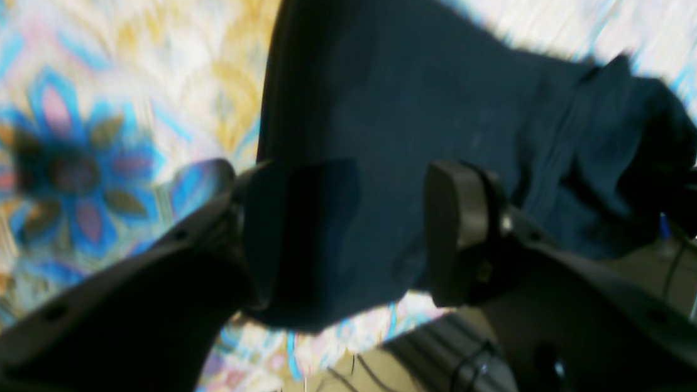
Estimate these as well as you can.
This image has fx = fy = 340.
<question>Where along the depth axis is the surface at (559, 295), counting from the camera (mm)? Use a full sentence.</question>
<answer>Looking through the camera, the surface at (559, 295) is about 66 millimetres away.</answer>
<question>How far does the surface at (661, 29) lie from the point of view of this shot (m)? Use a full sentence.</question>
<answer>Seen from the camera, the surface at (661, 29) lies at a depth of 0.35 metres.</answer>
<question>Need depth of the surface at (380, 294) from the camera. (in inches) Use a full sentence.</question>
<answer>Looking through the camera, the surface at (380, 294) is about 8 inches away.</answer>
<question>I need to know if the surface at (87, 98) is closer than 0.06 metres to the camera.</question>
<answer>no</answer>
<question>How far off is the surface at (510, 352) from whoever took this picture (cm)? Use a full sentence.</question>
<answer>From the viewpoint of this photo, the surface at (510, 352) is 8 centimetres away.</answer>
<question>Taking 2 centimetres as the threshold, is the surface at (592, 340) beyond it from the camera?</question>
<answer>yes</answer>
